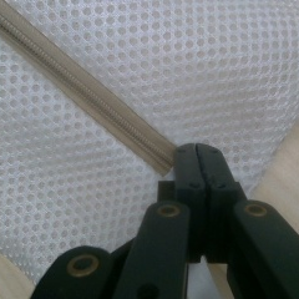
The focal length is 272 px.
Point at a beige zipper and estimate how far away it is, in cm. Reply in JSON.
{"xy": [75, 87], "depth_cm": 11.3}
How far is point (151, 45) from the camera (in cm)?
11.3
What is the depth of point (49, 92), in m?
0.112
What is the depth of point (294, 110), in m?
0.115
